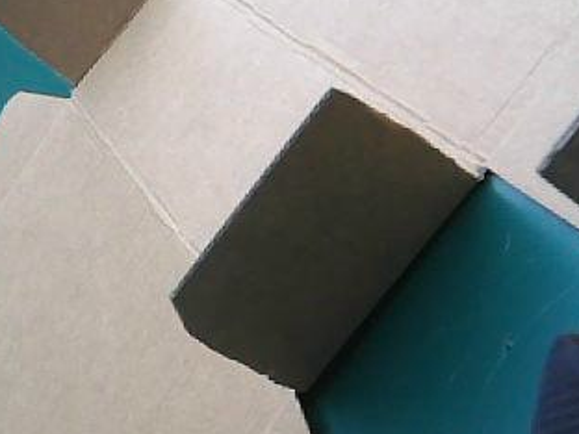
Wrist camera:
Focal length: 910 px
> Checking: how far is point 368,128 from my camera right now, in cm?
about 25.2 cm
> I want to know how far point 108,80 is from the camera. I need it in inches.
about 20.0 in
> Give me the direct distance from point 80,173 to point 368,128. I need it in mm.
about 269 mm
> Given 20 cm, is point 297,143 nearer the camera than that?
no
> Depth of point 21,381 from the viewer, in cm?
about 44.5 cm
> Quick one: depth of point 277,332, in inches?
about 10.9 in
